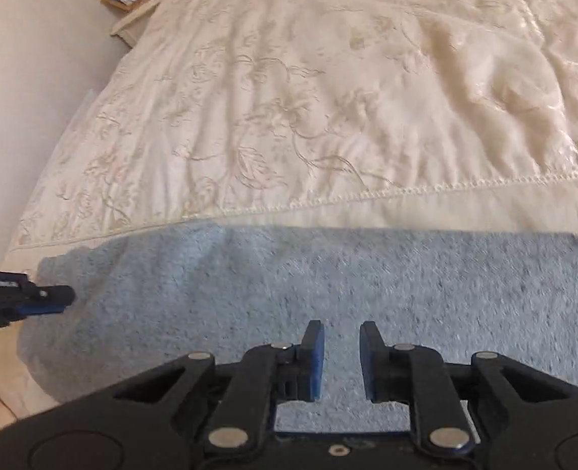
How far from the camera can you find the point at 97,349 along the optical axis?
0.346m

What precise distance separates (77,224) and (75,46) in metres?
1.517

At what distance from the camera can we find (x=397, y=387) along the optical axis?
0.297ft

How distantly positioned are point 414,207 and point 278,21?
394 millimetres

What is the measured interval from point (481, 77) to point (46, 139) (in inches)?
66.57

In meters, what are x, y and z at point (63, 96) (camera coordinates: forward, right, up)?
(1.437, -1.065, 0.628)

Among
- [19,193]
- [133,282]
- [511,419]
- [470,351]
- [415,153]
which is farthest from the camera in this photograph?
[19,193]

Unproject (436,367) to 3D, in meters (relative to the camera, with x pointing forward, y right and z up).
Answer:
(0.080, 0.034, -0.032)

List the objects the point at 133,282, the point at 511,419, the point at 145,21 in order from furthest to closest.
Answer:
the point at 145,21
the point at 133,282
the point at 511,419

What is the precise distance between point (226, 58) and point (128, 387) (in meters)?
0.525

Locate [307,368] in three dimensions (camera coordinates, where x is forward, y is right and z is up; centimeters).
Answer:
(9.7, 0.4, -3.6)

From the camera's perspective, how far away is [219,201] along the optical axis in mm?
349

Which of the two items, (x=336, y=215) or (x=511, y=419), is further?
(x=336, y=215)

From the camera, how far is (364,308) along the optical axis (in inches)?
9.29

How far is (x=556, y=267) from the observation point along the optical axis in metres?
0.183

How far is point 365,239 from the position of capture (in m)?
0.254

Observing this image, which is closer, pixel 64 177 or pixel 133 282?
pixel 133 282

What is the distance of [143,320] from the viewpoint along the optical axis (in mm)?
326

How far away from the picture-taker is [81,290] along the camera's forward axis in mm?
402

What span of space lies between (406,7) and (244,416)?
452mm

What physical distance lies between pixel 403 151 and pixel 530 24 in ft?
0.688

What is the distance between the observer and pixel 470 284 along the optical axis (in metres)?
0.208

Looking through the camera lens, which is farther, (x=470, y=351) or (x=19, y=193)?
(x=19, y=193)
